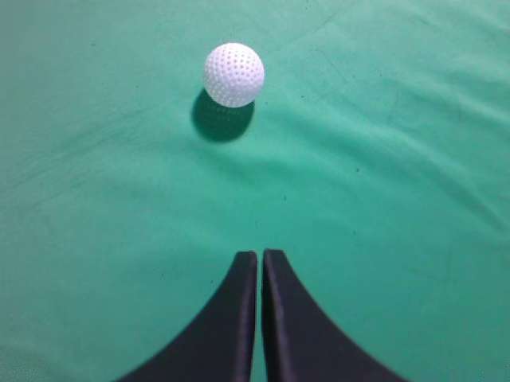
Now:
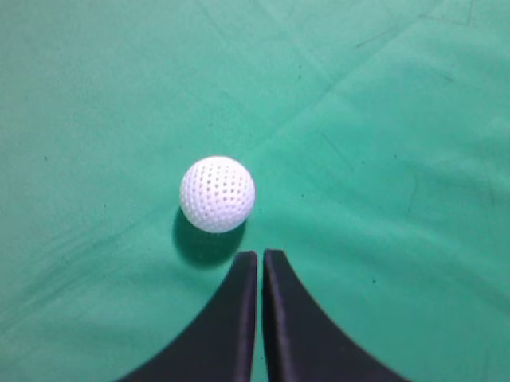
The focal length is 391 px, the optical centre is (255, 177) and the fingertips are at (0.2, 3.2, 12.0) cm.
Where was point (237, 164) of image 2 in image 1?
[253, 51]
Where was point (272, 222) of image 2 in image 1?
[276, 114]
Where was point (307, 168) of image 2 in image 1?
[307, 76]
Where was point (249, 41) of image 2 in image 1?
out of view
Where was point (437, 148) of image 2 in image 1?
[415, 72]
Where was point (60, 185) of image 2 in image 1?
[102, 66]
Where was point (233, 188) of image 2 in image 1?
[248, 66]
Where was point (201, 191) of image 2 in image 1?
[222, 64]
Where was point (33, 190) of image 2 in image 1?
[79, 67]
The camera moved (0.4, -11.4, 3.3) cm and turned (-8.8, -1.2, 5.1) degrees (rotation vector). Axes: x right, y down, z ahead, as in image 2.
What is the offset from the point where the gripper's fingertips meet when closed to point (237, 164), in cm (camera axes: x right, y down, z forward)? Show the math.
In image 1: (253, 51)
Lens distortion: small
With the camera's turn undone = (253, 51) rotated by (8.8, 1.2, -5.1) degrees = (247, -19)
Shift in y = -19 − 164 = -183 px
Pixels from centre = -19 − 177 = -196 px
Depth = (focal length × move down − pixels from centre × move ahead) / shift = (391 × (-11.4) − (-196) × 3.3) / (-183) = (-4457.4 − (-646.8)) / (-183) = -3810.6 / (-183) = 20.8 cm
Right of the camera = (x − centre x) × depth / focal length = (237 − 255) × 20.8 / 391 = -1.0 cm
Down from the camera = (y − centre y) × depth / focal length = (164 − 177) × 20.8 / 391 = -0.7 cm
Offset = (right, down, depth) − fingertips = (-1.0, -0.7, 20.8) − (0.2, 3.2, 12.0) = (-1.2, -3.9, 8.8) cm
Between the fingers? no
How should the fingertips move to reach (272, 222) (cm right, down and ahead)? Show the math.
In image 1: (276, 114)
Lens distortion: small
With the camera's turn undone = (276, 114) rotated by (8.8, 1.2, -5.1) degrees = (277, 48)
Shift in y = 48 − 222 = -174 px
Pixels from centre = 48 − 177 = -129 px
Depth = (focal length × move down − pixels from centre × move ahead) / shift = (391 × (-11.4) − (-129) × 3.3) / (-174) = (-4457.4 − (-425.7)) / (-174) = -4031.7 / (-174) = 23.2 cm
Right of the camera = (x − centre x) × depth / focal length = (272 − 255) × 23.2 / 391 = 1.0 cm
Down from the camera = (y − centre y) × depth / focal length = (222 − 177) × 23.2 / 391 = 2.7 cm
Offset = (right, down, depth) − fingertips = (1.0, 2.7, 23.2) − (0.2, 3.2, 12.0) = (0.8, -0.5, 11.2) cm
Between the fingers? no
